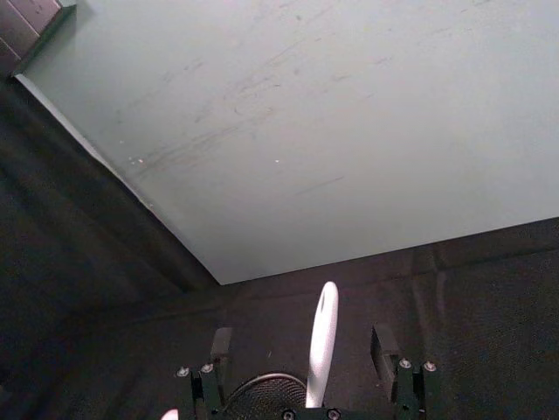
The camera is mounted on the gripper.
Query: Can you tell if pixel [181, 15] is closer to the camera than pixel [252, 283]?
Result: no
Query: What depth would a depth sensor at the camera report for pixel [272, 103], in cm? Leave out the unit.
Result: 65.7
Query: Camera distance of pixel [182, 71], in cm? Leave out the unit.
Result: 66.2
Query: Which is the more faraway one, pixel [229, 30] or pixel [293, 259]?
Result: pixel [293, 259]
